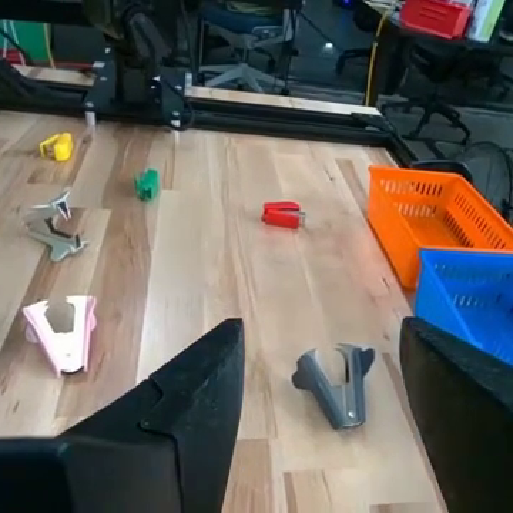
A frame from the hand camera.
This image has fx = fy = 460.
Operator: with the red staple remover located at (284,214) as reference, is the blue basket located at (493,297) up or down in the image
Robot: Down.
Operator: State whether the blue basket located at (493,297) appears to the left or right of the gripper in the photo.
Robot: Right.
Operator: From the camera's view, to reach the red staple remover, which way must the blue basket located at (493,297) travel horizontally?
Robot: Left.
